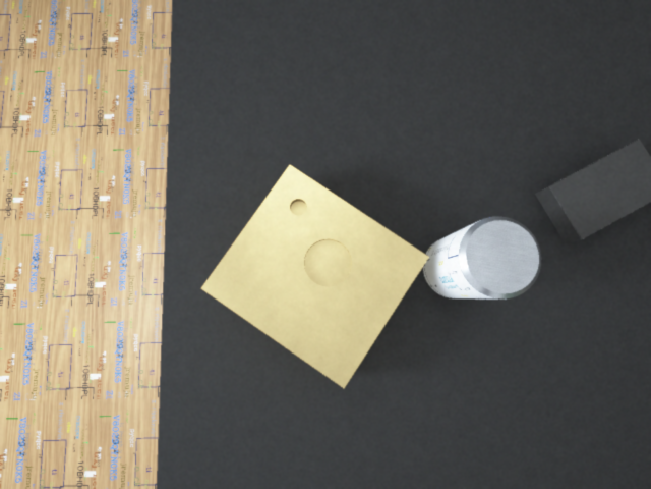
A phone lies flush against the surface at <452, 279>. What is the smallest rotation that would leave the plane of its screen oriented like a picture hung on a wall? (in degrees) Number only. 0
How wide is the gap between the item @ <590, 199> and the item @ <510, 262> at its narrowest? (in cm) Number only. 9.0
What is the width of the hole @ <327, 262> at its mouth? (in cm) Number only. 4.3
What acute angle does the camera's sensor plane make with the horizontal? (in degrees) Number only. 8
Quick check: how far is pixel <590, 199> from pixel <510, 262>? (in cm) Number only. 17.8
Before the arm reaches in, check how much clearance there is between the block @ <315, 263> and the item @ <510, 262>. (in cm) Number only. 1.1
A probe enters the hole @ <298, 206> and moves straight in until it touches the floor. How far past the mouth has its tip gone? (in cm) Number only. 0.9
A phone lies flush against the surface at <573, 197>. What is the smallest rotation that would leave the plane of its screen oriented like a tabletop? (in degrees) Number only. 0
